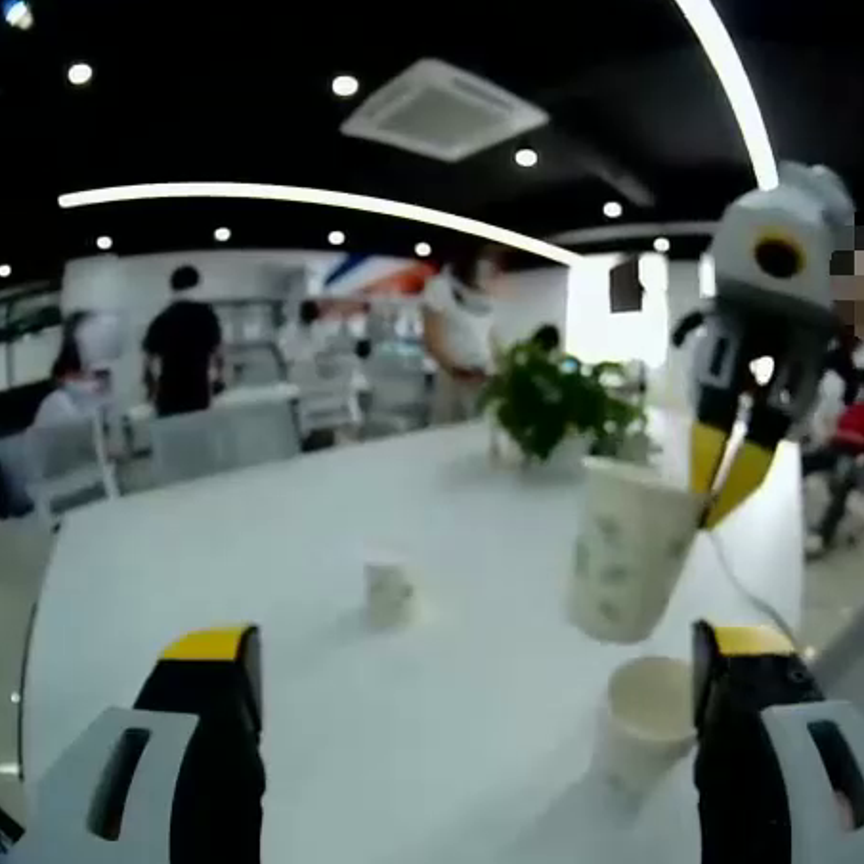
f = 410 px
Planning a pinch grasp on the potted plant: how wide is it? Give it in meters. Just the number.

0.228

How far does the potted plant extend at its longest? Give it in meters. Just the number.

0.384

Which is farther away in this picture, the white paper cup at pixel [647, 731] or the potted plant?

potted plant

